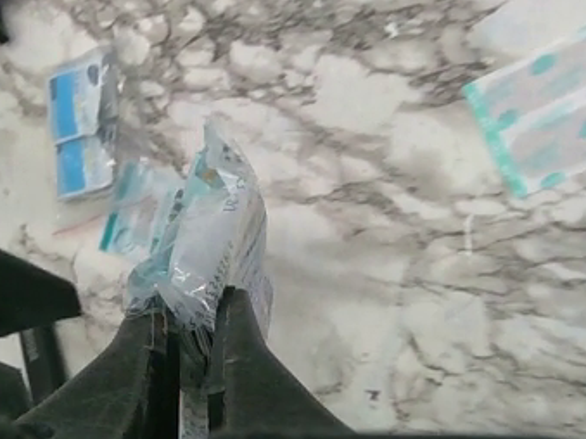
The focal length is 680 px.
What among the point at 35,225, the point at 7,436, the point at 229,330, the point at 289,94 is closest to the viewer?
the point at 7,436

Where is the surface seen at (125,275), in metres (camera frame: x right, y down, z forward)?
(-0.106, 0.035, 0.419)

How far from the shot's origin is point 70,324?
43.0 centimetres

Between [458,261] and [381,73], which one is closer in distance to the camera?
[458,261]

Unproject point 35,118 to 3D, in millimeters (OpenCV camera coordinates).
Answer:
(-185, -73, 471)

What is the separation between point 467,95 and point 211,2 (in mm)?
175

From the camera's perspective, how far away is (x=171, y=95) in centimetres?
42.7

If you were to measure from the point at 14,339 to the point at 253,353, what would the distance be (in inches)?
15.49

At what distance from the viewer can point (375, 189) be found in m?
0.367

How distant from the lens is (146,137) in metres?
0.430

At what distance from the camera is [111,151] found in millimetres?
433

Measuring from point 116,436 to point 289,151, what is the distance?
0.325 metres

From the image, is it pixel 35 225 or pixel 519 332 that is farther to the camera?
pixel 35 225

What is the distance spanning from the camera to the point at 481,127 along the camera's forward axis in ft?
1.151

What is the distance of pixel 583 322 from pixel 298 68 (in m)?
0.201

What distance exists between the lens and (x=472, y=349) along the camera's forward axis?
336 mm

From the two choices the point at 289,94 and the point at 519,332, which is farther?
the point at 289,94

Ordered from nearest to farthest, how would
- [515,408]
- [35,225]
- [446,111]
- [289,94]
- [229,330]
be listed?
[229,330]
[515,408]
[446,111]
[289,94]
[35,225]

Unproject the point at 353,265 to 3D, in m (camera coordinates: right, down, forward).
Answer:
(0.031, 0.024, 0.365)

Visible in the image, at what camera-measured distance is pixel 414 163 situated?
361 millimetres

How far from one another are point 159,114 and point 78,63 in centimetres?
7.2

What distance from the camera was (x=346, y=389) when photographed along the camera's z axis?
0.356 metres

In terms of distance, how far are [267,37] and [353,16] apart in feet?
0.176
